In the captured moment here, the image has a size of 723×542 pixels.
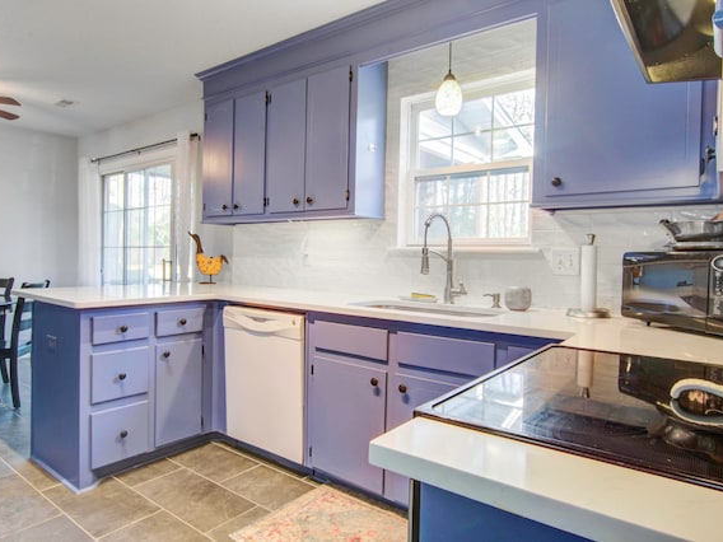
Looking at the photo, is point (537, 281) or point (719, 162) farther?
point (537, 281)

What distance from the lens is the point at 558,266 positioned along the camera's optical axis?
2.21 m

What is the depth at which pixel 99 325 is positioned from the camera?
2208 millimetres

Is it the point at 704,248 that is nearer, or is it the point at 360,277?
the point at 704,248

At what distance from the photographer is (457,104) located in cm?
228

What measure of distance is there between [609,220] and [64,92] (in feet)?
13.4

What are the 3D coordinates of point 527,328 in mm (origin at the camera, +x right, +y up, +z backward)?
(579, -202, -1652)

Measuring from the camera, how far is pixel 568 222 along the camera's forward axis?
219 cm

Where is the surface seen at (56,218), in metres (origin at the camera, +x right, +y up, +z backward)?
(-3.38, 0.58, -5.09)

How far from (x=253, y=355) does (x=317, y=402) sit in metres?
0.47

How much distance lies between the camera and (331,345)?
7.22 feet

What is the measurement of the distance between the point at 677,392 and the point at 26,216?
5790 millimetres

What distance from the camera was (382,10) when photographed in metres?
2.44

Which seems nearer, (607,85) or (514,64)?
(607,85)

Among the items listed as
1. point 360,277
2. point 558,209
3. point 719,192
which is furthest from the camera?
point 360,277

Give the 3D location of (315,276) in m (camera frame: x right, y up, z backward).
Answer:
(-0.31, -0.04, -3.11)

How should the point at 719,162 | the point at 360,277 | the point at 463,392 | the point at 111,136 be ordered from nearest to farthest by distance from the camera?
1. the point at 463,392
2. the point at 719,162
3. the point at 360,277
4. the point at 111,136

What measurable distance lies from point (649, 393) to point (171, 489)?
2.15 m

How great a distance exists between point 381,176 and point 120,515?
213cm

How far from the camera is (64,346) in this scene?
88.0 inches

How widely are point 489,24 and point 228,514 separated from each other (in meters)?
2.46

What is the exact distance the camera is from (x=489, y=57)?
247cm

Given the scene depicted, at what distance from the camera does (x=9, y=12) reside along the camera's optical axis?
8.18ft
